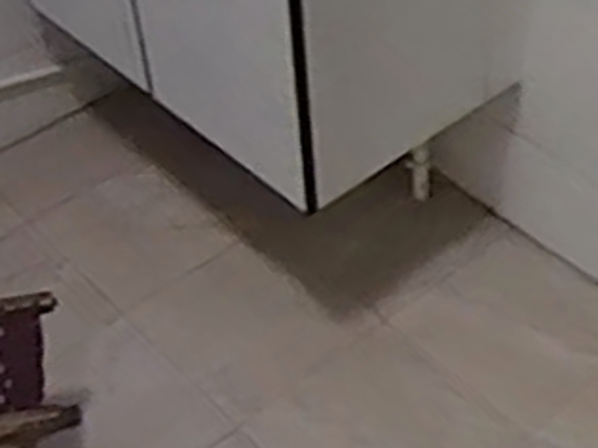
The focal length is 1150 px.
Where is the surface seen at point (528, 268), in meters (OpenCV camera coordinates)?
(0.338, 0.065, 1.692)

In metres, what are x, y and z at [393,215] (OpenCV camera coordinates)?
(0.144, -0.013, 1.737)

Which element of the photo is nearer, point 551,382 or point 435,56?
point 435,56

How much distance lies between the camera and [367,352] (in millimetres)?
1642

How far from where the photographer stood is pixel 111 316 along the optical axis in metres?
1.689

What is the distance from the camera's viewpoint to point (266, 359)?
1.625 m

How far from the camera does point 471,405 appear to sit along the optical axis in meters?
1.576

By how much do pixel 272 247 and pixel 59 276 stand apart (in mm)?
322

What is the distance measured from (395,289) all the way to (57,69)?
63.9 cm

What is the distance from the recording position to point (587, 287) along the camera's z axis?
1669mm

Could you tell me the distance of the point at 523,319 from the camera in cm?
166.1

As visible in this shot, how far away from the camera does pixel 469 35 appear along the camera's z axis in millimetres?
1455

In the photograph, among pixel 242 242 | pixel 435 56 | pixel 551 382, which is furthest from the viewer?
pixel 242 242

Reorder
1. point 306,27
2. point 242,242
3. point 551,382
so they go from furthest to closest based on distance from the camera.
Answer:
point 242,242
point 551,382
point 306,27

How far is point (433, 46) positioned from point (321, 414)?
519 millimetres

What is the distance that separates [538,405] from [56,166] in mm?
840

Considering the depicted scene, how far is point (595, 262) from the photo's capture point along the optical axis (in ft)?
5.481

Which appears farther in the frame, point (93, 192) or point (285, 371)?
point (93, 192)

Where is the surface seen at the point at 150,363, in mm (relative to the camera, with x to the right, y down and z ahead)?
(-210, 197, 1640)

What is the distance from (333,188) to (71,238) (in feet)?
1.658

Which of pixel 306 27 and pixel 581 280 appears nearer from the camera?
pixel 306 27

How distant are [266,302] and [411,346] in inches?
8.70

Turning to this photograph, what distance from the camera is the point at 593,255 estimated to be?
166.8 centimetres
